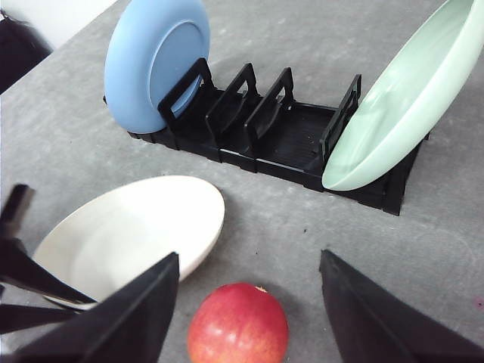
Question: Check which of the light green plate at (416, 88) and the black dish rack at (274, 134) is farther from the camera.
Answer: the black dish rack

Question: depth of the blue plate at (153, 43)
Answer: approximately 38.2 cm

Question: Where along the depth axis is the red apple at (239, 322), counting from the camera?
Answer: approximately 24.9 cm

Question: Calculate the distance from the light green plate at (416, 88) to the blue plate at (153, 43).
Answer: approximately 27.7 cm

